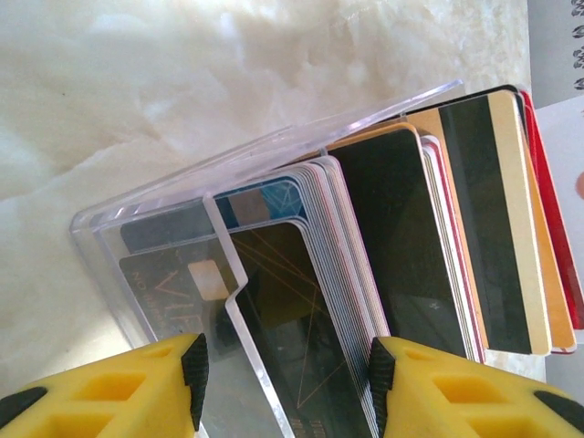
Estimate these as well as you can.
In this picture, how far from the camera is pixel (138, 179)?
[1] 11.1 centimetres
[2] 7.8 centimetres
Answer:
[1]
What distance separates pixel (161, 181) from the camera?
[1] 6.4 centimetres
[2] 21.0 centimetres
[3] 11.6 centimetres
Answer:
[3]
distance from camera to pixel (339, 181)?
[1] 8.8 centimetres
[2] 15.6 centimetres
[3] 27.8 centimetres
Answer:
[1]
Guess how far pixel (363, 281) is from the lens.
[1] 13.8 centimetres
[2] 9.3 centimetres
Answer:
[2]
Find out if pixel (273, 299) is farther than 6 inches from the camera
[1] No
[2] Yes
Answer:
[1]
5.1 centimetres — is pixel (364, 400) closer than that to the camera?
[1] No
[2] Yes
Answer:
[1]
